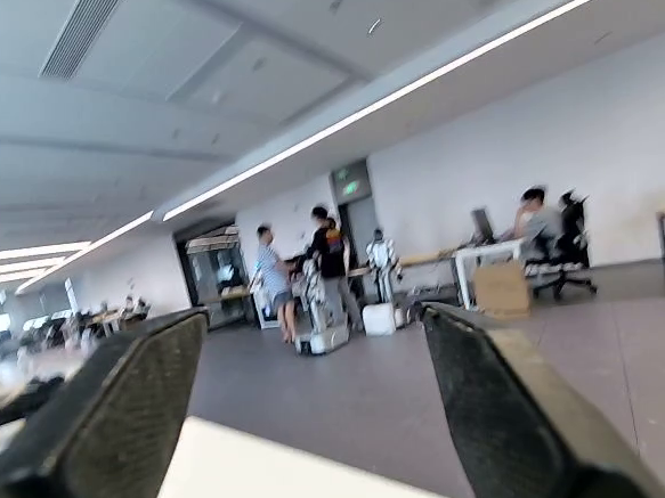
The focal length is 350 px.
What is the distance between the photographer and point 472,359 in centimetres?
7.1

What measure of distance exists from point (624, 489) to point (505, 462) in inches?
0.76

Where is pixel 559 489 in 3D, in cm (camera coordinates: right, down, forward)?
(3.4, 3.6, 4.9)

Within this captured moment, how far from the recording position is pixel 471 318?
78 millimetres

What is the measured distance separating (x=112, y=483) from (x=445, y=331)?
0.076 m

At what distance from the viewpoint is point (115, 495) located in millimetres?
62

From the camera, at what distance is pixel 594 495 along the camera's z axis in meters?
0.046

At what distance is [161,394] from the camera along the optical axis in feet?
0.231

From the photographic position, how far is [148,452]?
67 millimetres

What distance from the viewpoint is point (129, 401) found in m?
0.063

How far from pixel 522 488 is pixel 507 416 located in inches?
0.46

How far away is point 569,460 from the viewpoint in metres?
0.048

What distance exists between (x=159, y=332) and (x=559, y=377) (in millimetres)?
79

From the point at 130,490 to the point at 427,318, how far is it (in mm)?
77

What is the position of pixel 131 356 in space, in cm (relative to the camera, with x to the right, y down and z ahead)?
(-3.9, 2.1, 6.5)

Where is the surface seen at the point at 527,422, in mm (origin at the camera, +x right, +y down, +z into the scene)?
(32, 29, 56)

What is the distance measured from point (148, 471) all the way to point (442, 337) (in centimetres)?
7.1

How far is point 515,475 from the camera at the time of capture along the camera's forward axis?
0.058 meters
